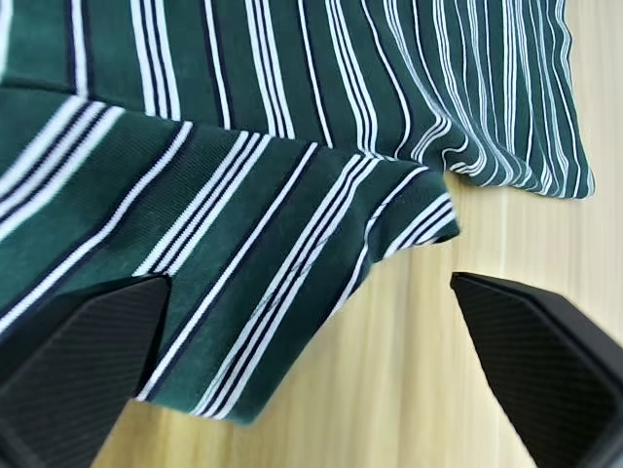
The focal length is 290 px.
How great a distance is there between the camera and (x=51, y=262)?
0.092 metres

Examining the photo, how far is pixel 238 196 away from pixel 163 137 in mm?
31

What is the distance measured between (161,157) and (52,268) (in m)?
0.049

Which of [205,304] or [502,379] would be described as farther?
[205,304]

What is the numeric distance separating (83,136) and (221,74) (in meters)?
0.054

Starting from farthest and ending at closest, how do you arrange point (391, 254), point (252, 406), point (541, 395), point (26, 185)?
1. point (391, 254)
2. point (252, 406)
3. point (26, 185)
4. point (541, 395)

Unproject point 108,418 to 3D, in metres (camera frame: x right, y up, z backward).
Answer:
(-0.047, -0.038, -0.067)

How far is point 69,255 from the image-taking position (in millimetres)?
94

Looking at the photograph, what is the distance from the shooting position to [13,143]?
8.4 centimetres

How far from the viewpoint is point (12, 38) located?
83 mm

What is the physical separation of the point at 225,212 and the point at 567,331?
0.103 metres

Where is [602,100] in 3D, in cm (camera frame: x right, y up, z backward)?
(28.3, 14.8, -28.2)

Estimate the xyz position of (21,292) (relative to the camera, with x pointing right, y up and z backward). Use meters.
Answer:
(-0.088, -0.012, -0.089)

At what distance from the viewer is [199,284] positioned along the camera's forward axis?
107mm

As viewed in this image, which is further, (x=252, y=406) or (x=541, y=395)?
(x=252, y=406)

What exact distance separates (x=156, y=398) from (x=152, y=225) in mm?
58

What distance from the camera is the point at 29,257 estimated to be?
3.52 inches

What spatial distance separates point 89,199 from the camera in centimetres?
9.5

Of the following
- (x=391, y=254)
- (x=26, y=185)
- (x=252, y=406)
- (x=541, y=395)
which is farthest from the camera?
(x=391, y=254)

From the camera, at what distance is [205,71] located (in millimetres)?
112

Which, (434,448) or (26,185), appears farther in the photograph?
(434,448)

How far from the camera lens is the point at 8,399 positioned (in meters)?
0.045

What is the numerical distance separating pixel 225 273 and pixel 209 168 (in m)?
0.039
